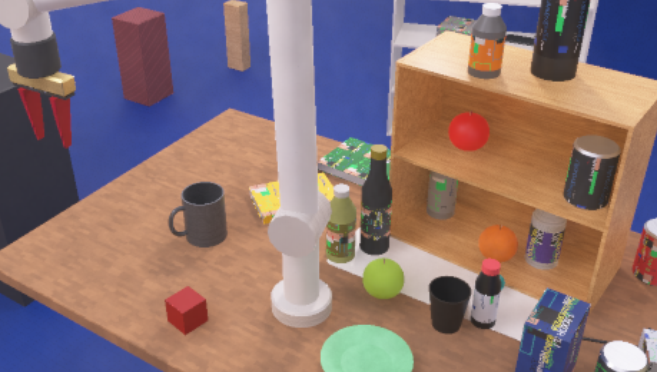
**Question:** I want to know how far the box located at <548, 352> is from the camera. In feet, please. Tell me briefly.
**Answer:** 3.5 feet from the camera.

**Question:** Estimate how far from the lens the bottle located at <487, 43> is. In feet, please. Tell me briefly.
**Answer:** It's about 4.0 feet away.

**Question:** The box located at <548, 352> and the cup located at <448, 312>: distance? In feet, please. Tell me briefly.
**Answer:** Estimated: 0.7 feet.

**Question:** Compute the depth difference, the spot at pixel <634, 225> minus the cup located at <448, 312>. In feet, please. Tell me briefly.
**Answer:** 4.7 feet, approximately.

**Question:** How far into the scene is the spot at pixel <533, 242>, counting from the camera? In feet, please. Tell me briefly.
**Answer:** That's 4.7 feet.

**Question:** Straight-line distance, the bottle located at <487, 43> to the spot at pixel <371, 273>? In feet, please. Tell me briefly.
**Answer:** Somewhere around 1.5 feet.

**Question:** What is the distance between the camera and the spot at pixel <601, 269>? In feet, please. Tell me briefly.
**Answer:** Its depth is about 4.3 feet.

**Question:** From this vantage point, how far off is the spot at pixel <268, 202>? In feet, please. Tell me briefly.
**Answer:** Approximately 5.2 feet.

